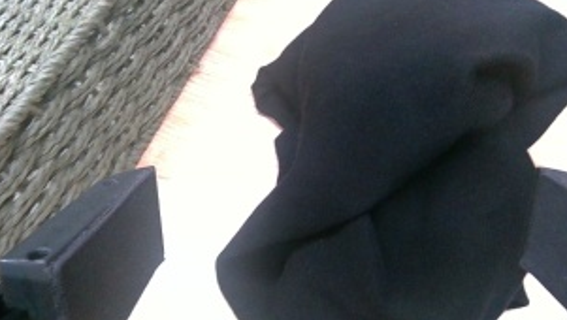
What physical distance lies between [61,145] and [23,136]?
0.054ft

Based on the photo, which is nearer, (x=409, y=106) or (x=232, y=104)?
(x=409, y=106)

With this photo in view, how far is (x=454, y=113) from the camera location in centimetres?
11.8

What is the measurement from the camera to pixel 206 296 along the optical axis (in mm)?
179

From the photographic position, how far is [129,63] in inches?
7.31

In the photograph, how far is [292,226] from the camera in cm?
14.1

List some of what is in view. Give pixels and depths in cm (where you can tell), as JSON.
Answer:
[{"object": "cloth", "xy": [405, 176], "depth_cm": 12.6}, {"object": "basket", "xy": [29, 72]}]

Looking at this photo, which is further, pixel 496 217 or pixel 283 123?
pixel 283 123

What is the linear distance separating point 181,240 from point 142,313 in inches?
1.36

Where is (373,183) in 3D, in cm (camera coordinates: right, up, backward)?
(2.9, -0.7, -12.8)

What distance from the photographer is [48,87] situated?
5.91 inches

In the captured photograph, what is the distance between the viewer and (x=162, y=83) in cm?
21.1

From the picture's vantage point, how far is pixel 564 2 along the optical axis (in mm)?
235

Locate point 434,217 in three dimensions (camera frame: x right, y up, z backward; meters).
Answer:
(0.046, -0.018, -0.123)

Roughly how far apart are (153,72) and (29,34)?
0.360 feet

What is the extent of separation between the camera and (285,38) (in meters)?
0.24

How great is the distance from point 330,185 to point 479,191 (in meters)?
0.05

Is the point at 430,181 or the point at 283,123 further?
the point at 283,123
